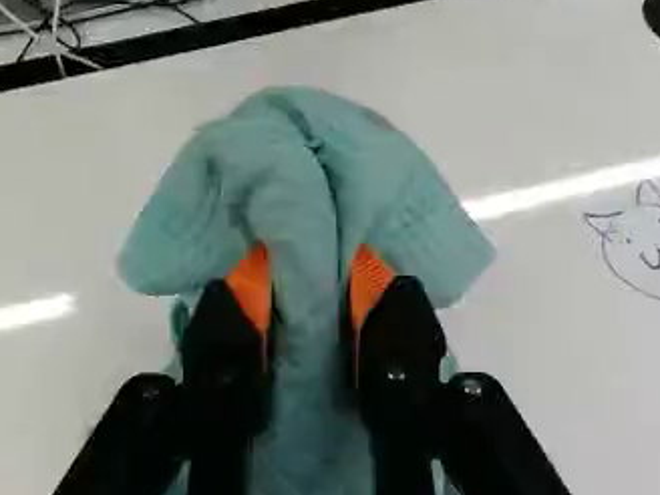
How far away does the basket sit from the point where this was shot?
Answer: This photo doesn't show any basket.
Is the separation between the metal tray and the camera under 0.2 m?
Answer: I can't spot any metal tray.
